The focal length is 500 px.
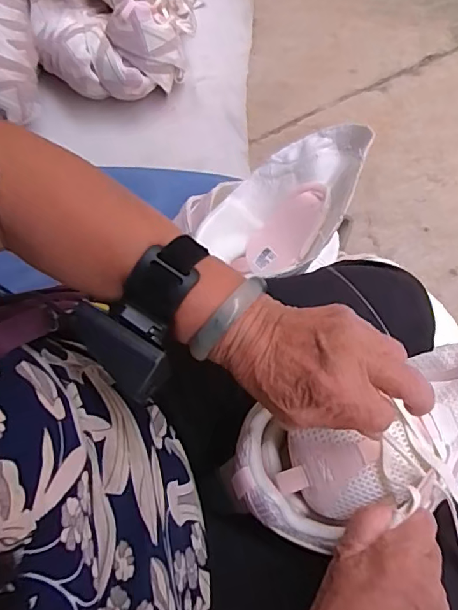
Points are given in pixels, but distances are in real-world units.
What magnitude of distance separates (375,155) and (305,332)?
814 mm

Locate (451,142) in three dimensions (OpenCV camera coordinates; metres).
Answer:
(0.452, -0.330, 0.989)

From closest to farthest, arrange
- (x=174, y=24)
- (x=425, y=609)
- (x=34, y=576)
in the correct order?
(x=34, y=576) → (x=425, y=609) → (x=174, y=24)

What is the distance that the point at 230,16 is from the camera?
3.840ft

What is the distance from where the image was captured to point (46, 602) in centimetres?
23.6

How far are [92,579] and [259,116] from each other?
3.209ft

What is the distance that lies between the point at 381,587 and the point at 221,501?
0.196 metres

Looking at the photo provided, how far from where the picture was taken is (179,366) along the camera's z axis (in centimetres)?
56.9

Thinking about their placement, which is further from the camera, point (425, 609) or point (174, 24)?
point (174, 24)

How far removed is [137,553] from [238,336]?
0.147m

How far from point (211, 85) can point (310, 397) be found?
0.989m

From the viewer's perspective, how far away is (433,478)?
343 mm

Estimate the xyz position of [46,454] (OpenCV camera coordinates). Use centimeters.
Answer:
(-9.0, 7.4, 25.5)

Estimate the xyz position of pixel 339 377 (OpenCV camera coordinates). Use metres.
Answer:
(0.062, 0.039, 0.277)

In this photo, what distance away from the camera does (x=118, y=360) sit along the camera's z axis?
30.7cm

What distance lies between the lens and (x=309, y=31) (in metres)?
1.142

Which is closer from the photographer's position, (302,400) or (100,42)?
(302,400)

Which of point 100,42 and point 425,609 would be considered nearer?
point 425,609

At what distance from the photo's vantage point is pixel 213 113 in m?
1.085

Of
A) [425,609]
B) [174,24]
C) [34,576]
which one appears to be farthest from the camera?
[174,24]

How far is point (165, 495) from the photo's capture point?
34.8 cm

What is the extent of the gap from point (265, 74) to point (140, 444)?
3.199ft

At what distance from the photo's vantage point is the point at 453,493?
0.354 meters
